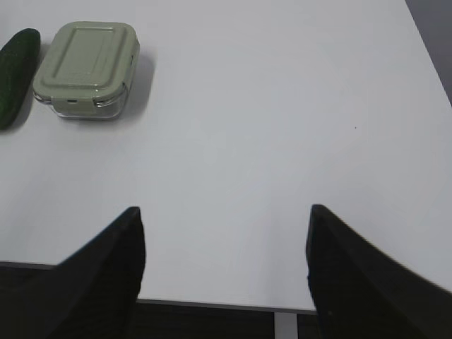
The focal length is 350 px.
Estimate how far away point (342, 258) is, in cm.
8.8
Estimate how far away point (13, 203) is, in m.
0.374
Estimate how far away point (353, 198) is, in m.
0.385
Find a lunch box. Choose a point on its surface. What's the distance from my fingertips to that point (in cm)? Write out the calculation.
Where the fingertips would meet: pixel (224, 229), depth ≈ 12.1 cm
Lunch box: pixel (88, 68), depth ≈ 41.3 cm
Forward = object depth - fingertip depth = 41.3 - 12.1 = 29.2 cm
Right of the fingertips ≈ -16.3 cm
Down from the fingertips ≈ -12.9 cm
Straight-line distance = sqrt(forward^2 + right^2 + down^2) = sqrt(29.2^2 + (-16.3)^2 + (-12.9)^2) = 35.8 cm
